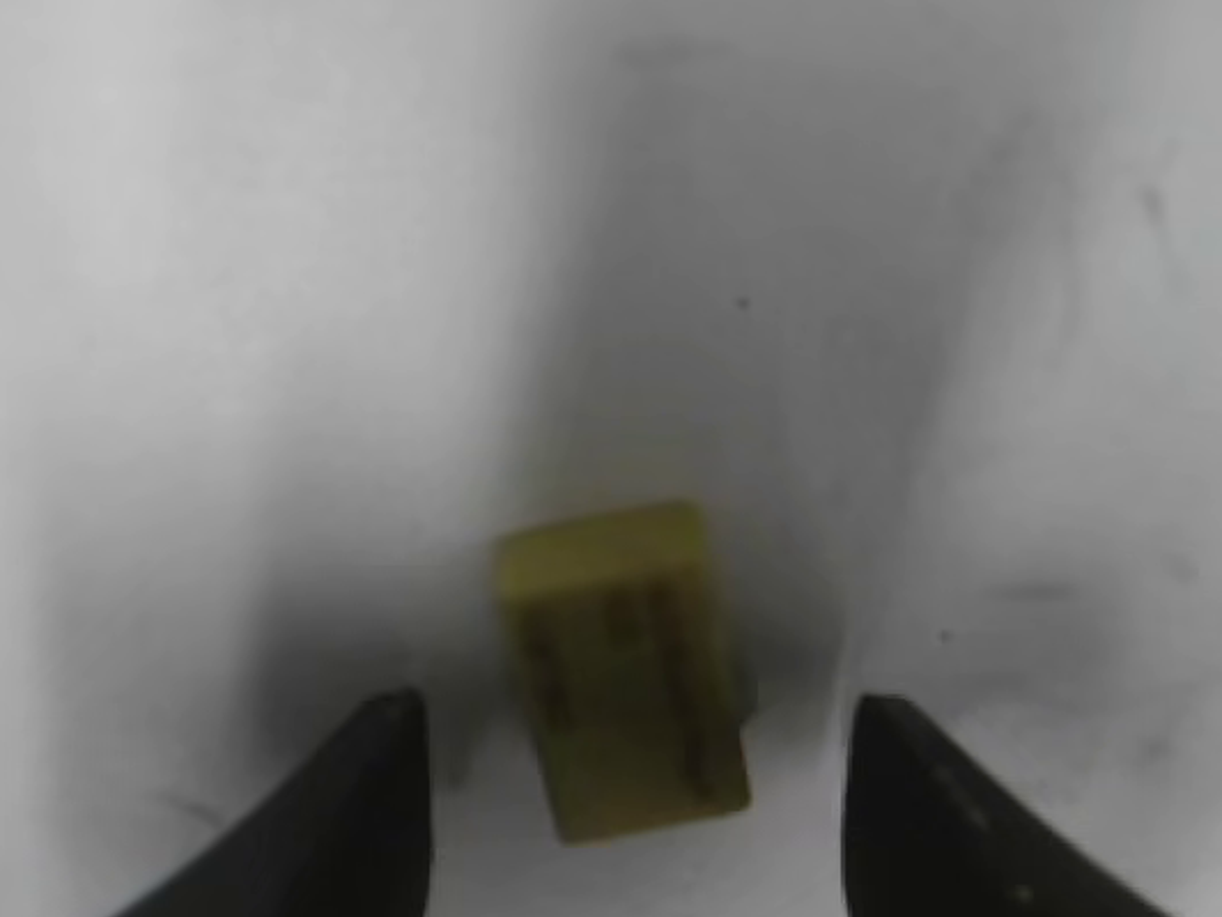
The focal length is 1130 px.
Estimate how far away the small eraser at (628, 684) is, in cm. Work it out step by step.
Physical size ≈ 3.5 cm
Opposite edges: (592, 514), (660, 829)
Apparent size = √((660 − 592)² + (829 − 514)²) = 322 px
Distance = focal length × physical size ÷ apparent size = 1130 × 3.5 ÷ 322 = 12.3 cm
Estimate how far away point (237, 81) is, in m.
0.10
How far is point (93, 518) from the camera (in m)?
0.12
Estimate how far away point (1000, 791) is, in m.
0.10
